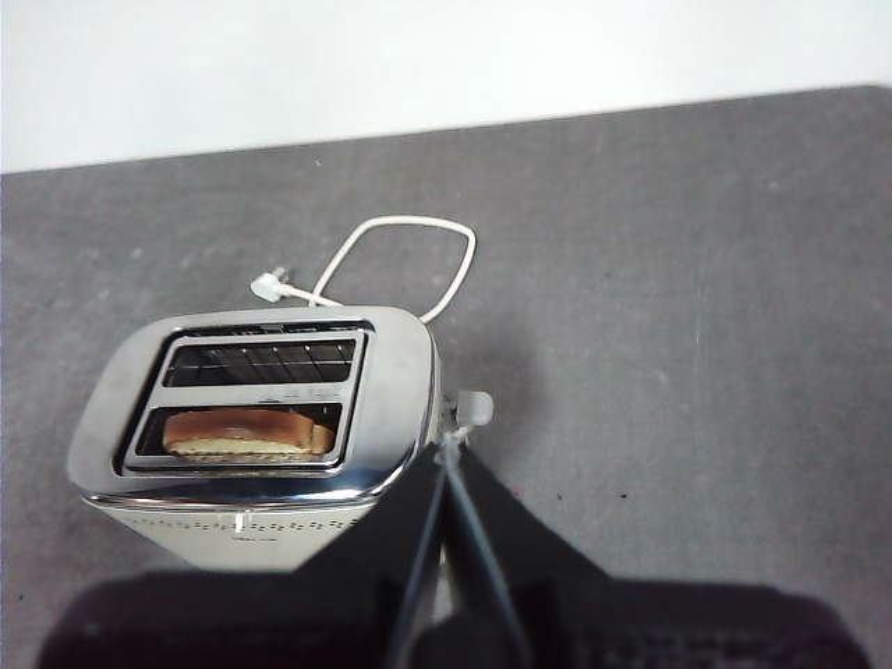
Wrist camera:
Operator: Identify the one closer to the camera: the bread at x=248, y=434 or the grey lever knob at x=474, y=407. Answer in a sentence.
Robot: When the bread at x=248, y=434 and the grey lever knob at x=474, y=407 are compared by distance to the camera, the closer is the bread.
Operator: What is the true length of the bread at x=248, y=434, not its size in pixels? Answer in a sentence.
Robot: The longest measurement of the bread at x=248, y=434 is around 9.9 centimetres.
